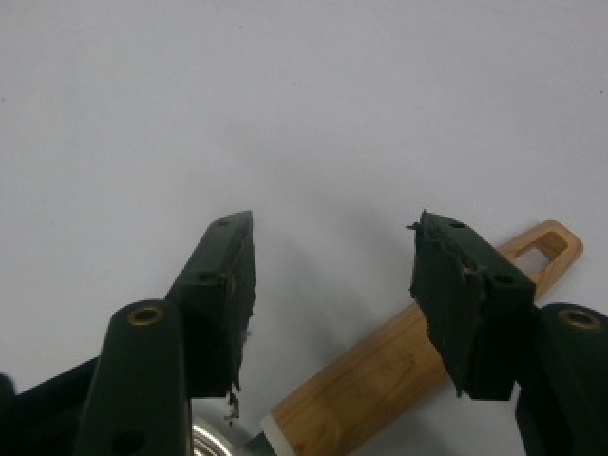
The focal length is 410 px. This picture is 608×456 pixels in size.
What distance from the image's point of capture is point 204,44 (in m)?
0.207

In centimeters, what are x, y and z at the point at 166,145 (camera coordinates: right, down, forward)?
(-6.0, -3.6, 17.9)

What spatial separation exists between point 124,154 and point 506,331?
16.2 centimetres

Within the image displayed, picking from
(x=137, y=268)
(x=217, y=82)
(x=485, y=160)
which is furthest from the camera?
(x=217, y=82)

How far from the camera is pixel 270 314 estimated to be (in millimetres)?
145

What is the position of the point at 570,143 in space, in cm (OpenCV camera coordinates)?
(11.4, -3.6, 17.8)

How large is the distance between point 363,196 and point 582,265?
0.273ft

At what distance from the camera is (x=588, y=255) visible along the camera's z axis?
0.507 feet

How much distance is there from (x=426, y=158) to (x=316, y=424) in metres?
0.115

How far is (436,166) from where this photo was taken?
17.3 centimetres

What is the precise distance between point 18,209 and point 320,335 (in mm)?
132

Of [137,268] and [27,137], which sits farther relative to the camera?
[27,137]

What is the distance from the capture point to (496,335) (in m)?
0.072

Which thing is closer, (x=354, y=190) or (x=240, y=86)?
(x=354, y=190)

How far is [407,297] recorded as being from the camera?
14.8 centimetres

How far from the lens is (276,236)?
159 millimetres

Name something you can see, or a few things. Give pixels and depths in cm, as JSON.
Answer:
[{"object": "wooden-handled utensil", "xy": [405, 361], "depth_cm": 11.7}]

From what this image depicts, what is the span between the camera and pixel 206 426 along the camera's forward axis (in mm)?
128
